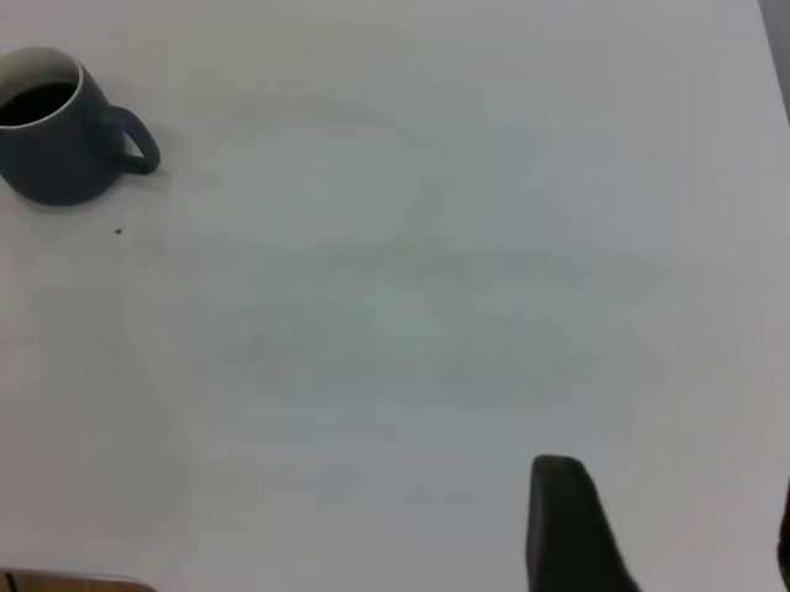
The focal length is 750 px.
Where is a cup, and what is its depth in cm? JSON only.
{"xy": [62, 130], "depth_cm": 50.8}
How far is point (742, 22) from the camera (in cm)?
67.1
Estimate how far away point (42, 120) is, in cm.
49.6
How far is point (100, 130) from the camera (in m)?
0.533
